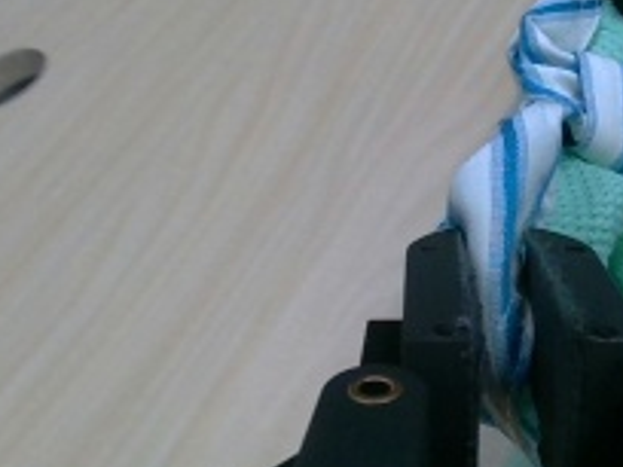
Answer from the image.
Input: whats closer to the camera point [316, 285] or point [456, 22]
Output: point [316, 285]
Input: How far from the camera would you say point [258, 334] is, in cm? Roughly is fine. Just the number.
Output: 24
Input: quick q: point [215, 264] under 10 centimetres from the cam?
Output: no
Input: What is the depth value of point [441, 328], in cm? Roughly is fine. Just the number.
Output: 8
Input: How far into the scene is point [352, 74], counting from the camera, in cm? Roughly is fine. Just the number.
Output: 31
Input: Next, the distance between point [352, 74] and point [316, 285]. Measure in cm. Roughly is fine. Just the number.
Output: 11
Input: camera to point [352, 25] distance pls
Measure in cm. Roughly is fine. Just the number.
Output: 33
